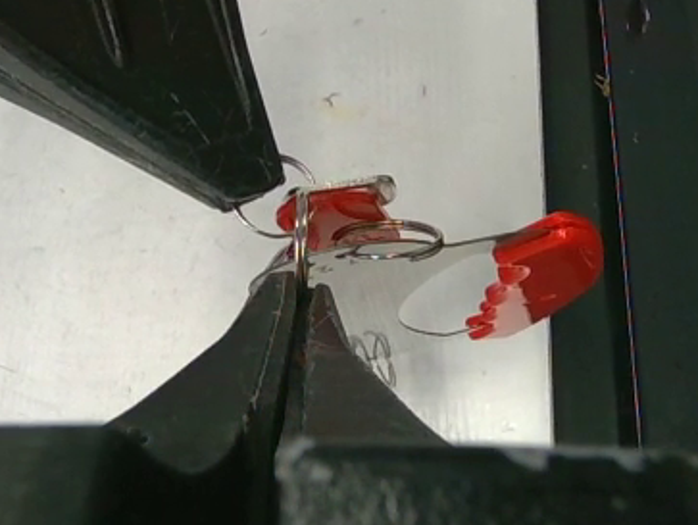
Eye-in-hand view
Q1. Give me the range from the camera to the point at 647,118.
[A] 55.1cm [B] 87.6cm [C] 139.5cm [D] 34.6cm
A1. D

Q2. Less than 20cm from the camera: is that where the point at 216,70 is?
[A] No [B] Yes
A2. B

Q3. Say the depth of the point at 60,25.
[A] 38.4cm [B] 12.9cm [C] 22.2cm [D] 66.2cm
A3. B

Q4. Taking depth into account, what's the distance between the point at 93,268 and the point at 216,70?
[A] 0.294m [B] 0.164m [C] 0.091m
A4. A

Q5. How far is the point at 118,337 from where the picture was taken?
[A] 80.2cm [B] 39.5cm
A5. B

